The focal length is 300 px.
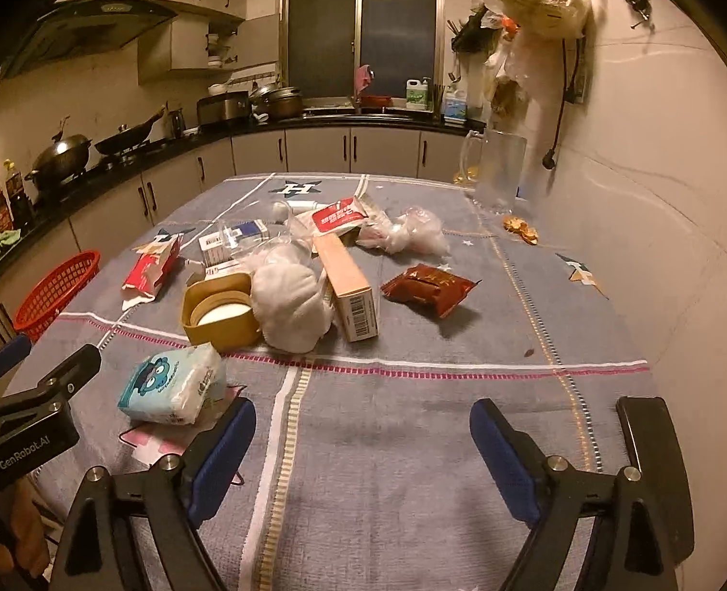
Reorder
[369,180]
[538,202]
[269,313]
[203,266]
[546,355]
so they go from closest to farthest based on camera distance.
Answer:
[269,313] < [546,355] < [203,266] < [369,180] < [538,202]

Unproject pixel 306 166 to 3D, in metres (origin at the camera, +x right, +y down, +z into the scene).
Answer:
(-0.320, -0.734, 1.546)

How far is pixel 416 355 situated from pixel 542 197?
29.82 inches

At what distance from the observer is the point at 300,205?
386 mm

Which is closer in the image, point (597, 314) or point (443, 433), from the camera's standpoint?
point (443, 433)

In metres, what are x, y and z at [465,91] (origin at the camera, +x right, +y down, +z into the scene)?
(0.642, -1.321, 1.477)

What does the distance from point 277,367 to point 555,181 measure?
0.799 meters

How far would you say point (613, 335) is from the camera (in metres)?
0.232

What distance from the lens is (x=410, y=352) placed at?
0.217 meters

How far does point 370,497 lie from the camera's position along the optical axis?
0.129 meters

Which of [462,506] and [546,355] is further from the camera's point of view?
[546,355]

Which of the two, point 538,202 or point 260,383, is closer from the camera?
point 260,383

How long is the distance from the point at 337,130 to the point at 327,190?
44.40 inches

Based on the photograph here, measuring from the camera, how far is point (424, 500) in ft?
0.417

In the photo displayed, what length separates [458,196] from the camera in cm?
53.0

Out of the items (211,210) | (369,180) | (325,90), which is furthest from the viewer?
(325,90)

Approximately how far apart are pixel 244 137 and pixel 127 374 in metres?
1.692

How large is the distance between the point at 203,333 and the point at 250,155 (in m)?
1.681

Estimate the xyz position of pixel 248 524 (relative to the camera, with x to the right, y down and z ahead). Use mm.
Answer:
(-61, 118, 111)

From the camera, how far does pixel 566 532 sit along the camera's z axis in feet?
0.122

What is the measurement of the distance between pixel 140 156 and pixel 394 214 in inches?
51.88

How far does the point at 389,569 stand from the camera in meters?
0.096

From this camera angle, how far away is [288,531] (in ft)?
0.364
